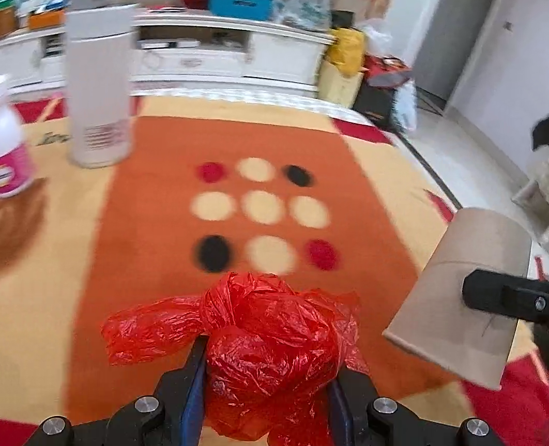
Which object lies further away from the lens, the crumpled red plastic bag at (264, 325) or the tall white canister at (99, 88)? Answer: the tall white canister
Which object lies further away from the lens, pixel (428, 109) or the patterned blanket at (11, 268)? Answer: pixel (428, 109)
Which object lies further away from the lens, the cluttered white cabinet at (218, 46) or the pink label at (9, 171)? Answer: the cluttered white cabinet
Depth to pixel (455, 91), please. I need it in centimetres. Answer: ~290.0 cm
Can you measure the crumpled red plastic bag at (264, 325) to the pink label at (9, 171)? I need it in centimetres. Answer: ~26.5 cm
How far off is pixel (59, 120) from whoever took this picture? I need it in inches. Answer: ~12.4 in
